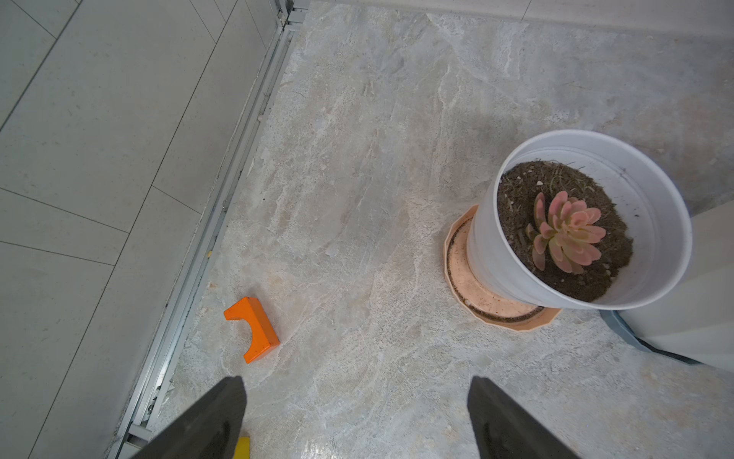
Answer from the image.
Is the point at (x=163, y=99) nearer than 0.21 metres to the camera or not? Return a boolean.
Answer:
false
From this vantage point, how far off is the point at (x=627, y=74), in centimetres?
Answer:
34.8 centimetres
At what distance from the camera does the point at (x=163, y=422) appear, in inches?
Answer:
11.0 inches
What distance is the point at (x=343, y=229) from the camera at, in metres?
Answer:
0.324 metres
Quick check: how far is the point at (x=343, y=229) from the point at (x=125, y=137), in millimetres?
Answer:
248 millimetres
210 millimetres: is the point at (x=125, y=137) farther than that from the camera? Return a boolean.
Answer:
true
